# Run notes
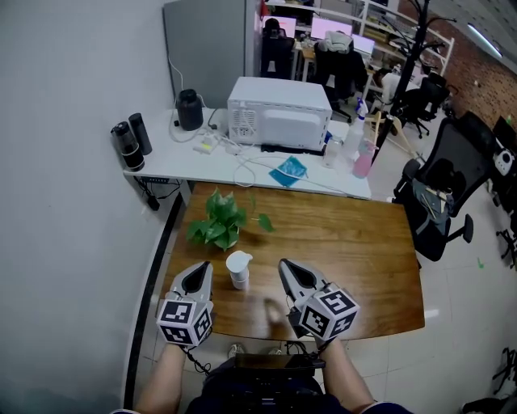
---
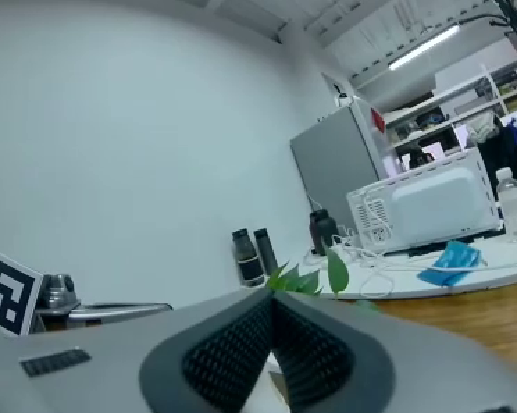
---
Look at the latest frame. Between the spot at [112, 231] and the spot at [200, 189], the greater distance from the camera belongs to the spot at [200, 189].
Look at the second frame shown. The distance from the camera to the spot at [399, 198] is 56.9 centimetres.
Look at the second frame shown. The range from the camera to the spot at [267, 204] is 114.5 centimetres.
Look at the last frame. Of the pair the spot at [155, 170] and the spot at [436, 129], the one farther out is the spot at [436, 129].
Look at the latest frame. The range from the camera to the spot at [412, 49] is 184.3 centimetres.
